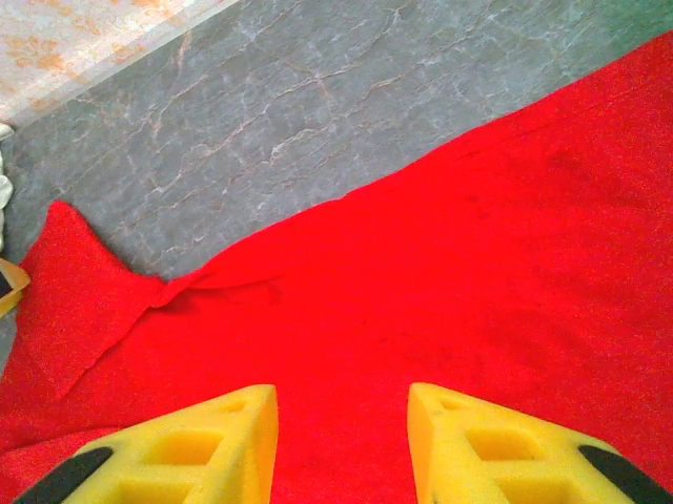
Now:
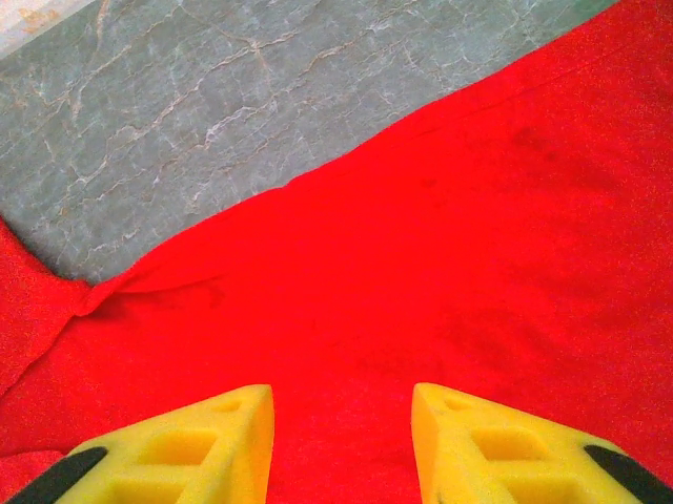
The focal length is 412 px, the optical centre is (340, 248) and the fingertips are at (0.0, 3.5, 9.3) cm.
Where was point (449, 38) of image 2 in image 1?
[493, 72]
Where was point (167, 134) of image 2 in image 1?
[236, 151]
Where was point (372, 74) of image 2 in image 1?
[423, 102]
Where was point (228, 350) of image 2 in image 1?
[282, 342]
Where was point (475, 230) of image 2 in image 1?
[513, 240]
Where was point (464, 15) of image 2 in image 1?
[506, 53]
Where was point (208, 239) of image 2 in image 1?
[271, 243]
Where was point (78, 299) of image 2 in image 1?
[153, 293]
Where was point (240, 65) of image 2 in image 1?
[303, 93]
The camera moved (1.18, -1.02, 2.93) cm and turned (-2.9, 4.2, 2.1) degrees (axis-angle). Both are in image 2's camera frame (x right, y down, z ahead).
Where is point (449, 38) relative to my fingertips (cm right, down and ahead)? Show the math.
In image 1: (493, 72)
Lens distortion: small
Corrected for the turn = (493, 72) rotated by (2.9, -4.2, -2.1) degrees = (456, 46)
Shift in y = 46 − 38 = 8 px, too small to triangulate
Depth by eye ≈ 21.7 cm
Right of the camera ≈ 5.8 cm
Down from the camera ≈ -11.2 cm
From the fingertips = (right, down, depth) − fingertips = (5.8, -11.2, 21.7) − (0.0, 3.5, 9.3) = (5.8, -14.7, 12.4) cm
Would closing now pinch that exact spot? no
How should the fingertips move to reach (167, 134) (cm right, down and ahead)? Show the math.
In image 1: (236, 151)
Lens distortion: small
Corrected for the turn = (236, 151) rotated by (2.9, -4.2, -2.1) degrees = (198, 131)
Shift in x = 198 − 167 = 31 px
Pixels from centre = 198 − 340 = -142 px
Depth = (focal length × move right − pixels from centre × move ahead) / shift = (412 × 1.18 − (-142) × 2.93) / 31 = (486.16 − (-416.06)) / 31 = 902.22 / 31 = 29.1 cm
Right of the camera = (x − centre x) × depth / focal length = (167 − 340) × 29.1 / 412 = -12.2 cm
Down from the camera = (y − centre y) × depth / focal length = (134 − 248) × 29.1 / 412 = -8.1 cm
From the fingertips = (right, down, depth) − fingertips = (-12.2, -8.1, 29.1) − (0.0, 3.5, 9.3) = (-12.2, -11.6, 19.8) cm
Would closing now pinch that exact spot? no
